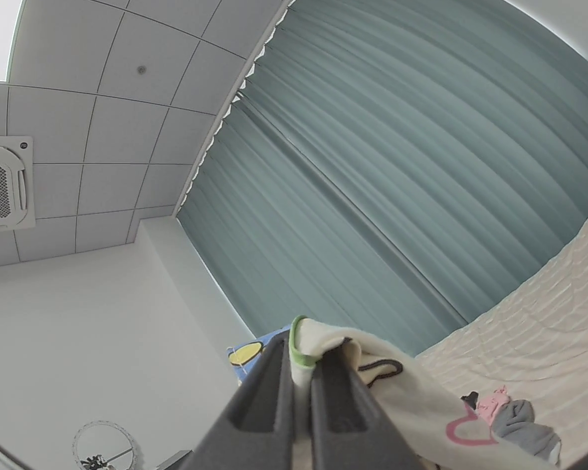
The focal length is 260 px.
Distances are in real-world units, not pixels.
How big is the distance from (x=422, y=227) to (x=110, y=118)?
2326 mm

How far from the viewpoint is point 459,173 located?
4.350 feet

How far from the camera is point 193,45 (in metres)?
1.50

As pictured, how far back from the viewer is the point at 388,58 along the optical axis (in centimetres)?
137.5

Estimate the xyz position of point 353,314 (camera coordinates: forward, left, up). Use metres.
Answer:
(1.920, -0.448, -0.614)

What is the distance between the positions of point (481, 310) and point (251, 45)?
2648mm

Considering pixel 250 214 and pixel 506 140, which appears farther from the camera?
pixel 250 214

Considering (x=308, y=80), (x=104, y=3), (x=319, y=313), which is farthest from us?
(x=319, y=313)

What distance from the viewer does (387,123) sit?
1.50m

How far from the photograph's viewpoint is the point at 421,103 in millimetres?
1345

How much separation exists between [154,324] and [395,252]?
2343 mm

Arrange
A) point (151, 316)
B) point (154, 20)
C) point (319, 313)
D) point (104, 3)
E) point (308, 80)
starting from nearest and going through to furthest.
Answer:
point (104, 3), point (154, 20), point (308, 80), point (319, 313), point (151, 316)

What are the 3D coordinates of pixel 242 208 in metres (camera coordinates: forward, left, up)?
(2.345, 0.479, 0.237)

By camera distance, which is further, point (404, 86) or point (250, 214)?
point (250, 214)

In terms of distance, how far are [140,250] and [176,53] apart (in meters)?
2.16

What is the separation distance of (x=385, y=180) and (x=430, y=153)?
330 millimetres

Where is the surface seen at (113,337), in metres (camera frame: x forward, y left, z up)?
(2.053, 1.662, -1.006)

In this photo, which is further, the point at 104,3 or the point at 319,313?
the point at 319,313

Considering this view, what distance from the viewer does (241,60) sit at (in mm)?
1887

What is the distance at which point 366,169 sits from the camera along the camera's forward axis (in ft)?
5.38

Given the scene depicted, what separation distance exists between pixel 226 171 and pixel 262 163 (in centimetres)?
46.6

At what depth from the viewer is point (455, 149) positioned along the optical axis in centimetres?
130.8

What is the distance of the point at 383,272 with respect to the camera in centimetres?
171.5
